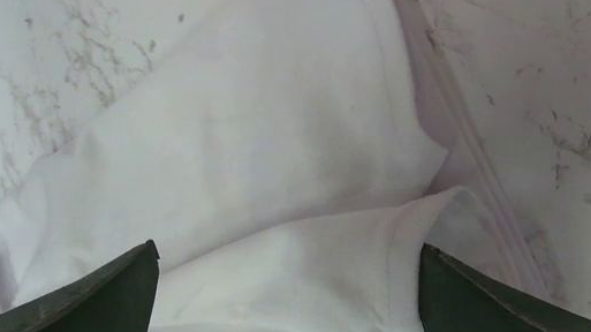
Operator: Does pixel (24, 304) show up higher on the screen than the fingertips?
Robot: no
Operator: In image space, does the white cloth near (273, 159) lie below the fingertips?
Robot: no
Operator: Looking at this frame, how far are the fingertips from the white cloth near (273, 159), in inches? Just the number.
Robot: 2.9
